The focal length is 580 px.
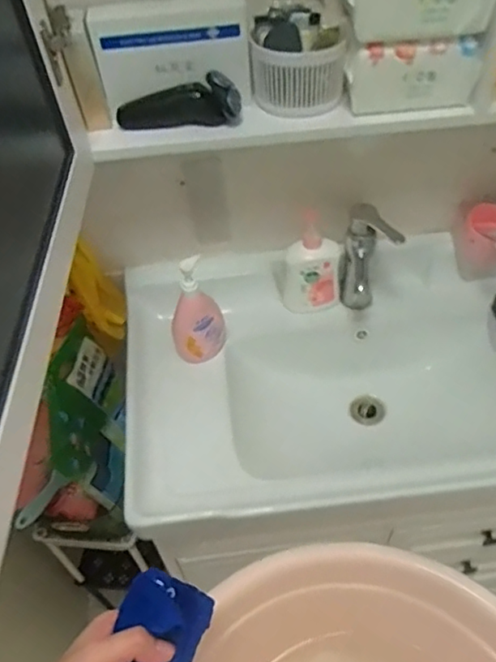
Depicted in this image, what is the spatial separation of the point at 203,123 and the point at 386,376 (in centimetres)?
54.3

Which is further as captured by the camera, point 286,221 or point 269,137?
point 286,221

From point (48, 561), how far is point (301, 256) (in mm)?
709

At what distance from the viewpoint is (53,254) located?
60.3 cm

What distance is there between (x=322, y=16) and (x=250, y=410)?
2.066ft

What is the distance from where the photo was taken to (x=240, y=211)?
98.1cm

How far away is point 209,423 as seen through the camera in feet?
2.96

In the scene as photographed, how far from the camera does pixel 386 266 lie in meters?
1.06

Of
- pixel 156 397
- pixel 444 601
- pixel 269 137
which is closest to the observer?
pixel 444 601

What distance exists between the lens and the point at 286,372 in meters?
1.07

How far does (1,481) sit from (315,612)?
328 mm

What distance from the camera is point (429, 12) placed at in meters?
0.69

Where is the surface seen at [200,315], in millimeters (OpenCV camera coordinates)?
(-75, -23, 932)

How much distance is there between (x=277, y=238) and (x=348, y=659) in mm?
678

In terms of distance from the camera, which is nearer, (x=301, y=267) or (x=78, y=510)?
(x=301, y=267)

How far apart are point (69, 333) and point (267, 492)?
1.372 feet

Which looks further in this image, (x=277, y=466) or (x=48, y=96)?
(x=277, y=466)

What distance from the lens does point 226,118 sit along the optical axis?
77.8 cm

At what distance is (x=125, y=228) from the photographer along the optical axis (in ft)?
3.27

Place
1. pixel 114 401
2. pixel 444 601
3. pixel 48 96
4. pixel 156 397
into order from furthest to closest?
1. pixel 114 401
2. pixel 156 397
3. pixel 48 96
4. pixel 444 601

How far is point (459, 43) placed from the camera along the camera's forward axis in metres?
0.72

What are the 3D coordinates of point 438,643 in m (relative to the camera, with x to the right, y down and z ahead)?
(0.183, 0.300, 0.528)

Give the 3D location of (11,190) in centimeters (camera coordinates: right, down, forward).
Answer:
(-29.4, -17.2, 75.6)
